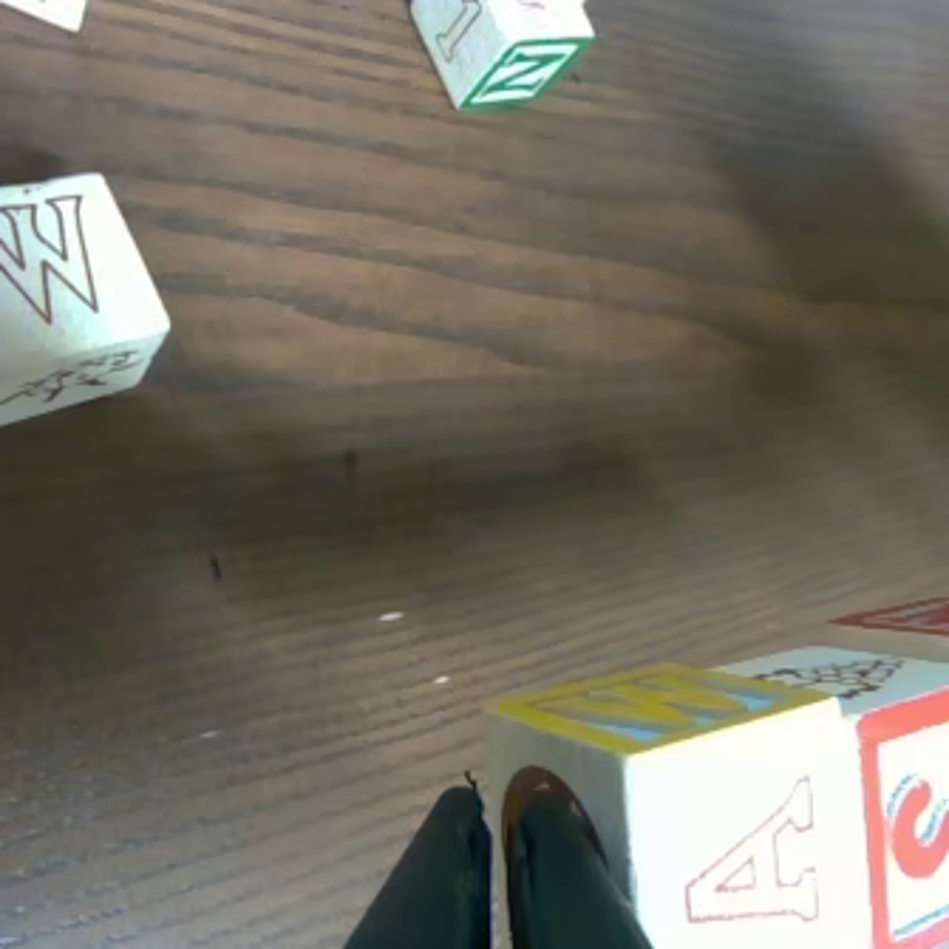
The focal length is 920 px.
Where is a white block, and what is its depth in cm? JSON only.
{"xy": [29, 281], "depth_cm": 14.3}
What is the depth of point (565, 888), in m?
0.07
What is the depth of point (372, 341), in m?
0.21
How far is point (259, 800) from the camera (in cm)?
17.3
